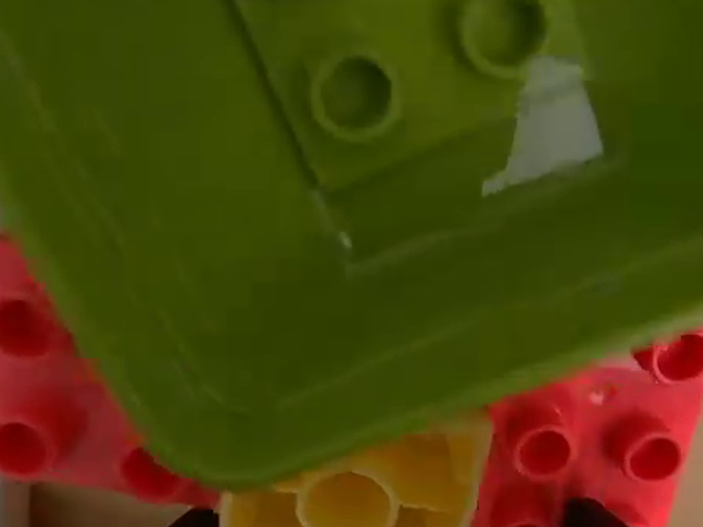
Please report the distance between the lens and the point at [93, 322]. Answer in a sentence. From the lens, the point at [93, 322] is about 5 cm away.
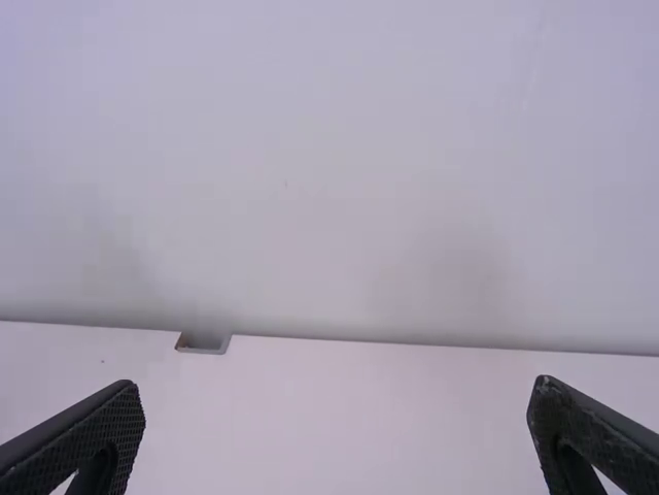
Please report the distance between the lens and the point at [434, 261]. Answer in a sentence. From the lens, the point at [434, 261] is about 44 cm away.
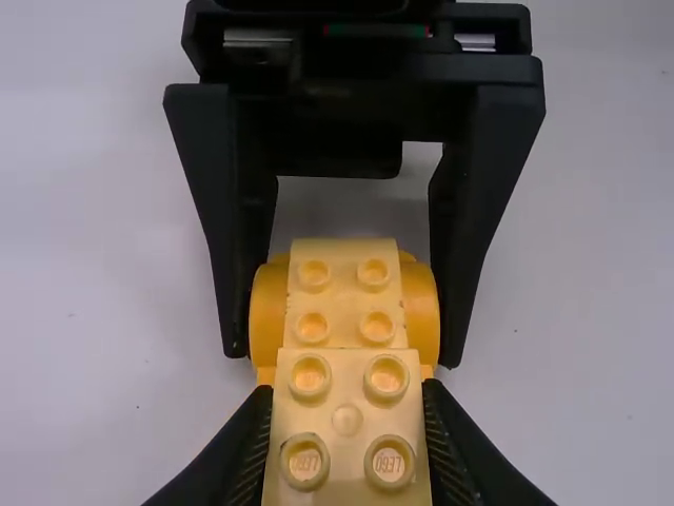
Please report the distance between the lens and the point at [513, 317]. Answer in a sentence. From the lens, the point at [513, 317] is about 15 cm away.
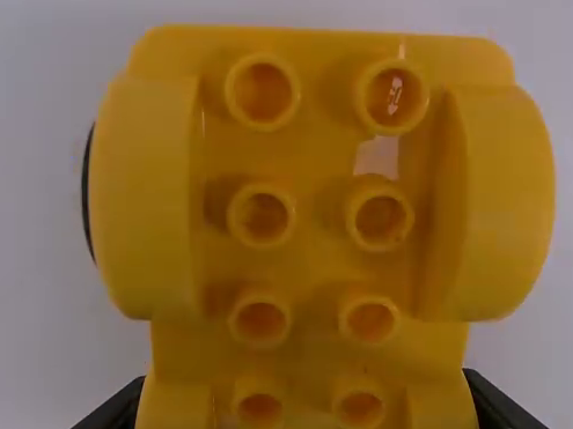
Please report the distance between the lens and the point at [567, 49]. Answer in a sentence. From the lens, the point at [567, 49] is about 10 cm away.
